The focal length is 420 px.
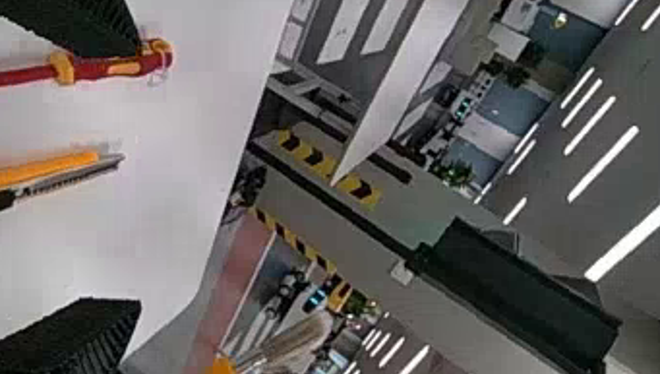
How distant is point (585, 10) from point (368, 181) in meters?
11.916

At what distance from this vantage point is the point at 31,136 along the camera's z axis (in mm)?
315

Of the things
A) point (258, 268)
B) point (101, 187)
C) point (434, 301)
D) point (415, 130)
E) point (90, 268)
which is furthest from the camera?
point (415, 130)

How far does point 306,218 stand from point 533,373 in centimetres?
164.0

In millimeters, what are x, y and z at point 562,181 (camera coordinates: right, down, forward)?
(3821, -102, 7217)

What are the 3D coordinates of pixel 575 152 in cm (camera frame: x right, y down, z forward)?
(426.5, -61.5, 761.0)

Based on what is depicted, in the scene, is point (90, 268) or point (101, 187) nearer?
point (101, 187)

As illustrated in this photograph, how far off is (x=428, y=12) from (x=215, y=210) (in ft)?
2.704

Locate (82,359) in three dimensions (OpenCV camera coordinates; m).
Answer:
(-0.112, 0.078, 0.181)

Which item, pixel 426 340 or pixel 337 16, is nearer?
pixel 337 16

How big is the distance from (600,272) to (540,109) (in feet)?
32.570

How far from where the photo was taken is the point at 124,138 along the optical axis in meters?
0.410

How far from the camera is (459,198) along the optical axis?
3.049 meters

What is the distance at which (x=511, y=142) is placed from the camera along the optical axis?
519.23 inches

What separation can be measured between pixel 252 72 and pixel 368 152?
3.696 ft

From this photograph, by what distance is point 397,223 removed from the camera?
2733 mm

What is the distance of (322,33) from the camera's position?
2460 mm

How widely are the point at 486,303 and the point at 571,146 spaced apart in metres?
7.465

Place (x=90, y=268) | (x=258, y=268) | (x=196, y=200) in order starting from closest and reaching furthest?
1. (x=90, y=268)
2. (x=196, y=200)
3. (x=258, y=268)

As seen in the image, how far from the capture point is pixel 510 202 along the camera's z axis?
9.509m

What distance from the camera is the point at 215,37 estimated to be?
1.443 feet

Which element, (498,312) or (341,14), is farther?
(341,14)

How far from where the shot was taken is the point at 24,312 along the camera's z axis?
0.433 meters
